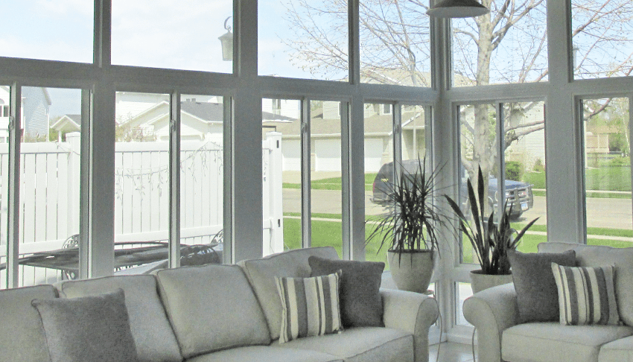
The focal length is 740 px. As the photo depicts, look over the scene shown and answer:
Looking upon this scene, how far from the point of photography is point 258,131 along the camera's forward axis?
18.1 ft

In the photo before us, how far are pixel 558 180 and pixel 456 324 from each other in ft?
5.69

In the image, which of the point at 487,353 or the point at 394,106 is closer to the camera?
the point at 487,353

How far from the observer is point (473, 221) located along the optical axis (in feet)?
22.0

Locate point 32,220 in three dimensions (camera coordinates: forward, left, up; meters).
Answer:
(4.51, 1.69, -0.23)

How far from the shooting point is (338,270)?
16.1ft

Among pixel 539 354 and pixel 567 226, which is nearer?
pixel 539 354

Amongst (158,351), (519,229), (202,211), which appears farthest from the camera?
(519,229)

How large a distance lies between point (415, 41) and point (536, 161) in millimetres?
1568

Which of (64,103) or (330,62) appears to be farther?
(330,62)

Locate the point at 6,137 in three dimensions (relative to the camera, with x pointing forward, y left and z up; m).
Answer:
(4.40, 1.80, 0.26)

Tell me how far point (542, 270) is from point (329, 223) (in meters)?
1.91

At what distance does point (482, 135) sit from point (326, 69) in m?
1.71

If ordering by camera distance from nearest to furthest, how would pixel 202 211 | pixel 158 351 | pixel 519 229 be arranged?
pixel 158 351, pixel 202 211, pixel 519 229

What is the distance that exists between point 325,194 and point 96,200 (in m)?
2.02

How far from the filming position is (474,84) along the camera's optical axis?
677 centimetres

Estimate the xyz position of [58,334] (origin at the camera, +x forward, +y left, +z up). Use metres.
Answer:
(3.64, 1.23, -0.73)

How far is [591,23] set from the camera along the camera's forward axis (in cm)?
596

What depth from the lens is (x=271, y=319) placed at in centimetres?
466

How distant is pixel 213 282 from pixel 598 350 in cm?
232

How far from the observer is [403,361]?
15.1 feet

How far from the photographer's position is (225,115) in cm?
538

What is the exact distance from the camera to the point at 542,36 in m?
6.25
